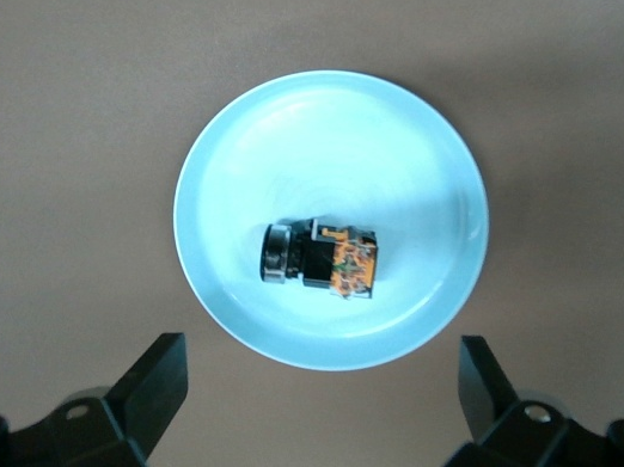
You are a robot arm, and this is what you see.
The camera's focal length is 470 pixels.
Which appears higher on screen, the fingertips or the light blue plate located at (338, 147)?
the light blue plate located at (338, 147)
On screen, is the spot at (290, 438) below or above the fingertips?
below
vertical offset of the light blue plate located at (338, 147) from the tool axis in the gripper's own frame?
up: 75 mm
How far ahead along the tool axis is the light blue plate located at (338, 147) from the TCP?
122 mm
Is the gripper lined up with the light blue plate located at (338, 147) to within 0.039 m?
no
